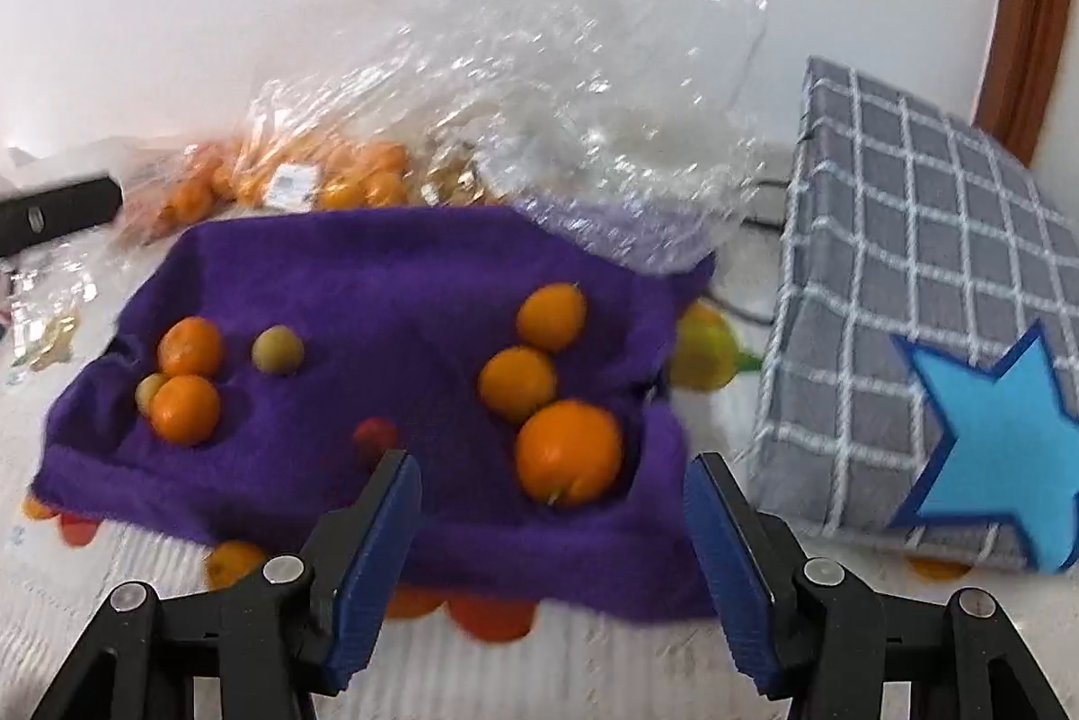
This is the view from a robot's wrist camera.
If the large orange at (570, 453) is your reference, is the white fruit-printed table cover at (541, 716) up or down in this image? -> Down
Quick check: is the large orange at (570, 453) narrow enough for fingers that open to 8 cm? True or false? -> True
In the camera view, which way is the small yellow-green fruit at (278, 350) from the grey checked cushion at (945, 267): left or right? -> Left
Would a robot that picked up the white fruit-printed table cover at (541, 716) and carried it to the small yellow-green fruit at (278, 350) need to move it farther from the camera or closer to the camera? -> Farther
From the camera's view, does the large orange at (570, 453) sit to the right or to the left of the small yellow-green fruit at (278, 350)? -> Right
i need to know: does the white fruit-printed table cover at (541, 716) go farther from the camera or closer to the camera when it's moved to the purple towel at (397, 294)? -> Farther
